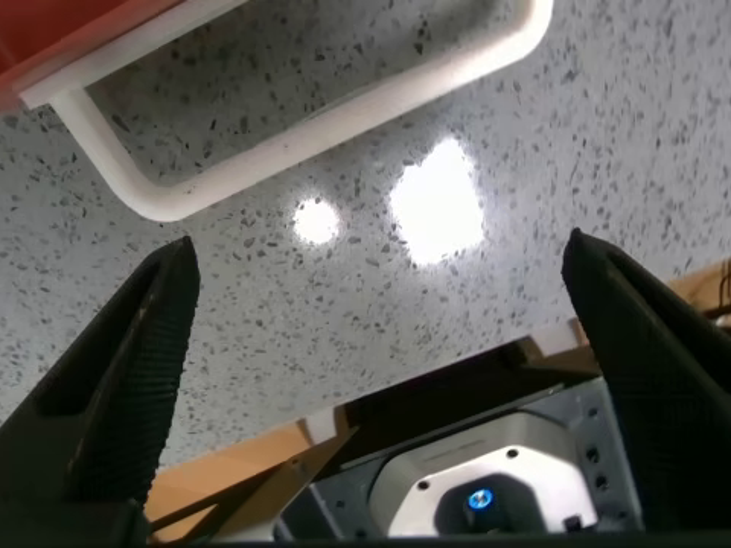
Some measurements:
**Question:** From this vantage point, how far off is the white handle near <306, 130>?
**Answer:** 15.4 centimetres

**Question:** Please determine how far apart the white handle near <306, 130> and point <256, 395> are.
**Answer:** 13.5 centimetres

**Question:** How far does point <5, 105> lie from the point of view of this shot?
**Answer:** 13.0 centimetres

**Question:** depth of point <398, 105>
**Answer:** 15.3 centimetres

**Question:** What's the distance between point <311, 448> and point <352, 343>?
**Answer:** 16.2 centimetres

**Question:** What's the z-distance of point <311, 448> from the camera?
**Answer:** 35.5 centimetres

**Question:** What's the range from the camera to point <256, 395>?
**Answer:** 23.4 centimetres

